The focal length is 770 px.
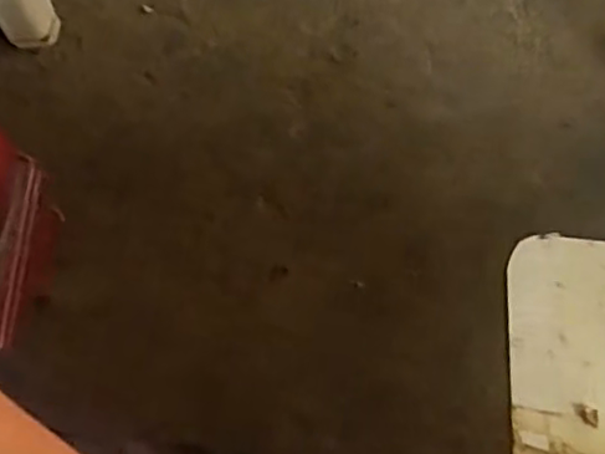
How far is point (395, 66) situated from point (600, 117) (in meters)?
0.283

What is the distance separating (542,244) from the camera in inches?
18.84

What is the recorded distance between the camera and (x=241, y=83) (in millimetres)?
1040

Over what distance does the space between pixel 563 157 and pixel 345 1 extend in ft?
1.225

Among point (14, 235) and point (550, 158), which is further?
point (550, 158)

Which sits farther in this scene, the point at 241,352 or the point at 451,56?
the point at 451,56

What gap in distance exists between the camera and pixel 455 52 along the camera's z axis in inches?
41.43

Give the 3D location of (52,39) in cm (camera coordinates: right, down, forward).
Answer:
(-33.7, -25.6, 107.0)

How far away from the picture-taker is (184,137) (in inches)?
39.88

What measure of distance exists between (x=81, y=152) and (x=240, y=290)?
0.287 meters

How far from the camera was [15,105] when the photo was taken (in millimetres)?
1046

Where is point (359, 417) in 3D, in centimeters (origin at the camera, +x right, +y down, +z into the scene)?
(6.5, 21.3, 87.3)

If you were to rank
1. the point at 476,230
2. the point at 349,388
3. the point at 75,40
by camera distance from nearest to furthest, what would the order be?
1. the point at 349,388
2. the point at 476,230
3. the point at 75,40

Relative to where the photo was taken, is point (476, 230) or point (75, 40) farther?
point (75, 40)

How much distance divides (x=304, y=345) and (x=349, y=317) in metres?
0.062

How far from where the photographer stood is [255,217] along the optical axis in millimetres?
970

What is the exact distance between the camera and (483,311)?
35.75 inches

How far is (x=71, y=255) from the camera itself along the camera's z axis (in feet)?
3.030

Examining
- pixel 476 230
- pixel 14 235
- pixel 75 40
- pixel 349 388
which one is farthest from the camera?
pixel 75 40

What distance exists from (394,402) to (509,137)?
386mm

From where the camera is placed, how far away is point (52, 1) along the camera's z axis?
1.067 m

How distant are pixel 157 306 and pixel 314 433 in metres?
0.231

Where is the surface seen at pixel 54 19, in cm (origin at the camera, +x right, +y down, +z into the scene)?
(-33.6, -28.3, 107.1)
